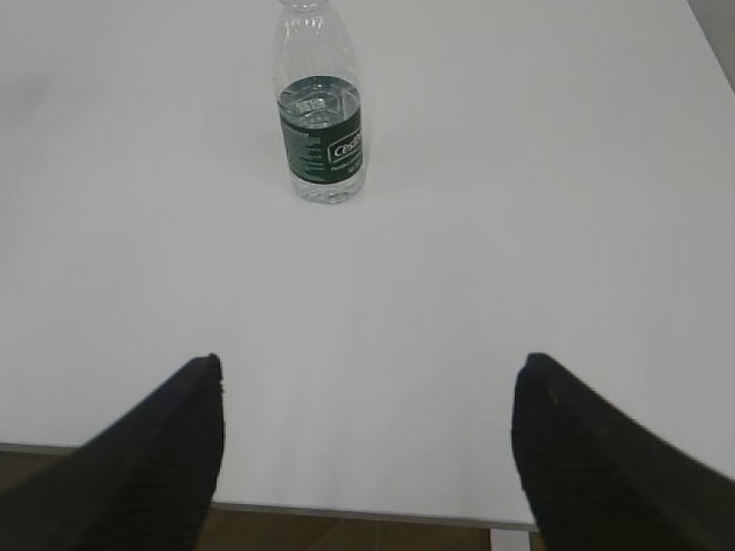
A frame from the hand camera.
distance from pixel column 296, row 33 to pixel column 18, row 392 (millimeters): 283
closer to camera (pixel column 540, row 446 vs pixel column 328, row 303): pixel column 540, row 446
measured depth of pixel column 18, row 392 (millimeters): 365
